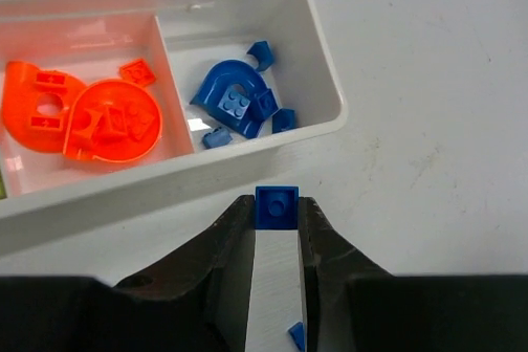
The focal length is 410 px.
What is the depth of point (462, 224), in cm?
34.9
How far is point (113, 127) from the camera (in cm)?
22.3
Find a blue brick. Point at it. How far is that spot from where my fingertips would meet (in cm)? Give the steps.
Where the fingertips would meet: at (282, 205), depth ≈ 14.9 cm
Blue brick: at (277, 202), depth ≈ 15.2 cm
Forward = object depth − fingertip depth = 15.2 − 14.9 = 0.3 cm
Right of the fingertips ≈ -0.2 cm
Down from the fingertips ≈ -0.1 cm
Straight-line distance = √(forward² + right² + down²) = √(0.3² + (-0.2)² + (-0.1)²) = 0.4 cm
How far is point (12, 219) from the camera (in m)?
0.215
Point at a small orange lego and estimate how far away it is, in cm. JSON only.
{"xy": [136, 71], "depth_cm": 24.8}
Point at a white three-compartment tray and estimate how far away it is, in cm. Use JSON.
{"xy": [81, 29], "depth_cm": 21.5}
